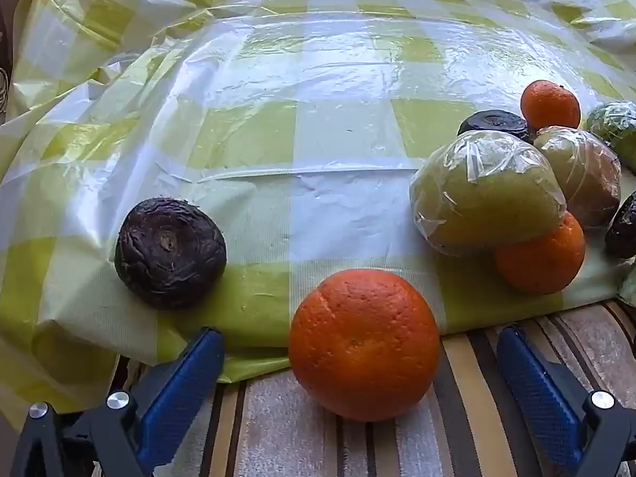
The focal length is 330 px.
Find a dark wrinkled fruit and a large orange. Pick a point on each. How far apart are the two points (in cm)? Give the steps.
Dark wrinkled fruit: at (171, 261), depth ≈ 9.8 cm
Large orange: at (365, 344), depth ≈ 8.1 cm
Difference across the image ≈ 6.7 cm
Depth difference = 9.8 - 8.1 = 1.7 cm
Total distance = sqrt(difference across the image^2 + depth difference^2) = sqrt(6.7^2 + 1.7^2) = 6.9 cm
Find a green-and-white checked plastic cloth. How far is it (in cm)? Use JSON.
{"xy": [305, 97], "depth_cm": 18.9}
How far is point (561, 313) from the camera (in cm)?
12.2
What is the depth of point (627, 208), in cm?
12.1
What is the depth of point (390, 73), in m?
0.212
